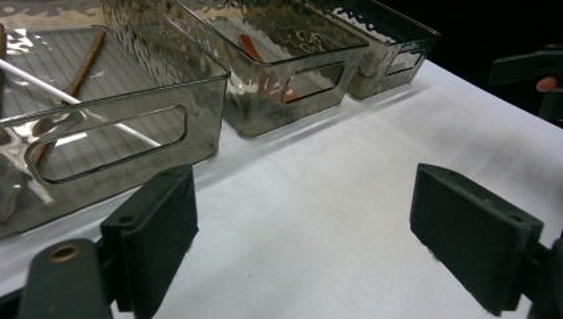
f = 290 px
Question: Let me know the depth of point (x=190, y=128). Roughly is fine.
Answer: 20 cm

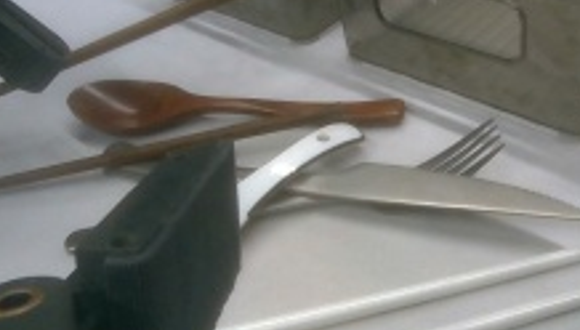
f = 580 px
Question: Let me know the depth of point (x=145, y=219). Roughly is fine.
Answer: 7 cm

